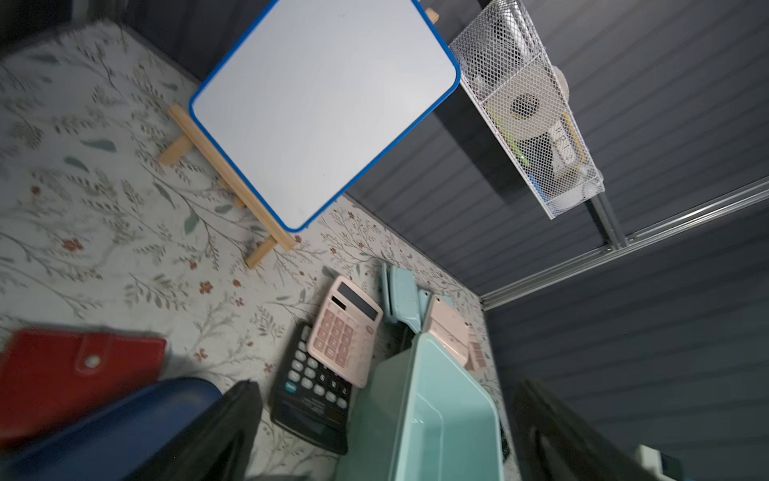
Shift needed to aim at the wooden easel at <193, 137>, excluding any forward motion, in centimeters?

25.0 to the left, 4.1 up

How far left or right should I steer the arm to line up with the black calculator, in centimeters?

9.9 to the left

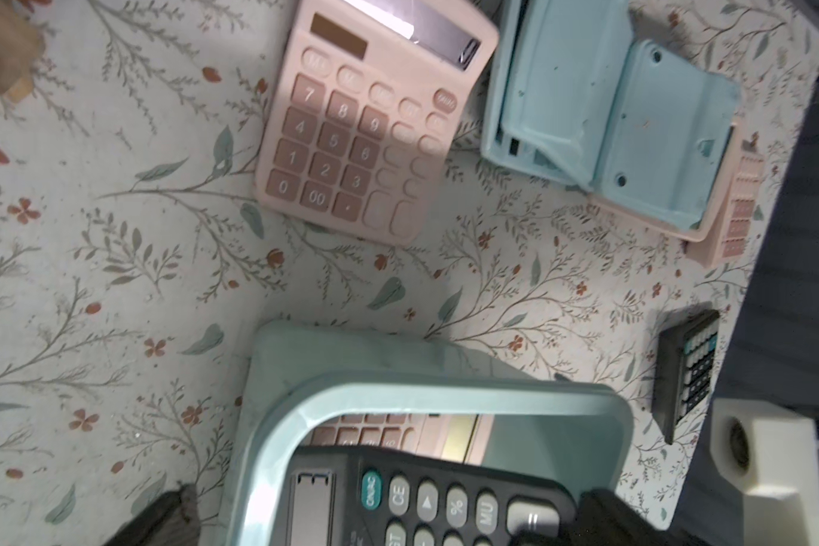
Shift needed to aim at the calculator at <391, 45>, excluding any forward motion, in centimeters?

0.7 to the right, 9.8 up

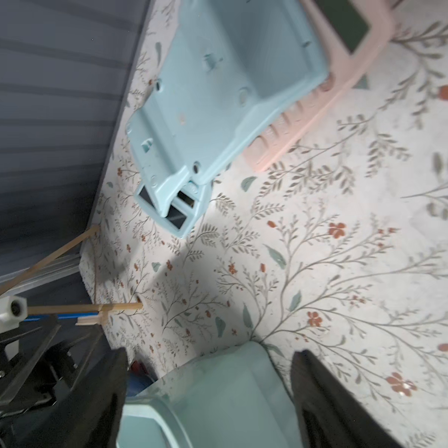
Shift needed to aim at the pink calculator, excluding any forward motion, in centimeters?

8.2 to the right, 11.7 up

